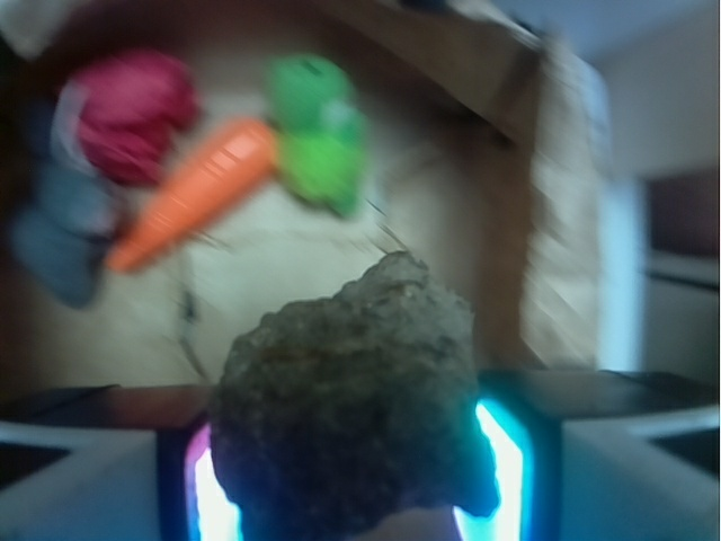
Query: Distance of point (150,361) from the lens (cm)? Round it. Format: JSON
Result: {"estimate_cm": 19}
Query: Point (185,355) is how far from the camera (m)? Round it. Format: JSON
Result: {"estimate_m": 0.19}
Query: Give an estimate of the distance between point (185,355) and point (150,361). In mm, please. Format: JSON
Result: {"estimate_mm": 18}
